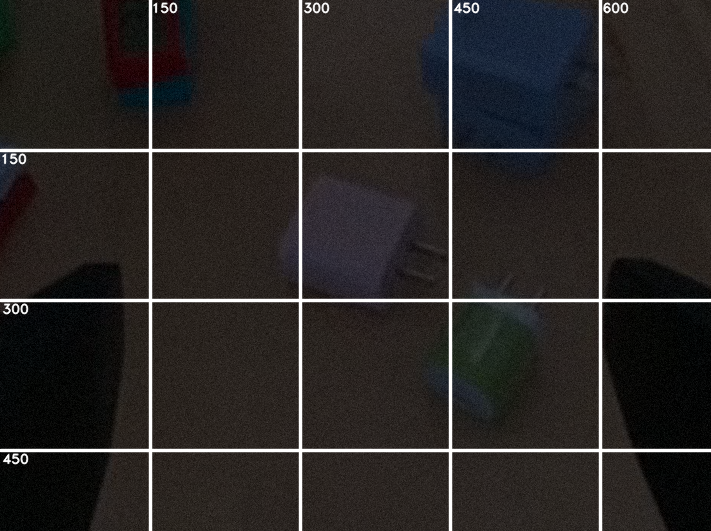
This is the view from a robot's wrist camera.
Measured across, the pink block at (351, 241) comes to 4.5 centimetres.
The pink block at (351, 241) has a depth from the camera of 36.9 centimetres.
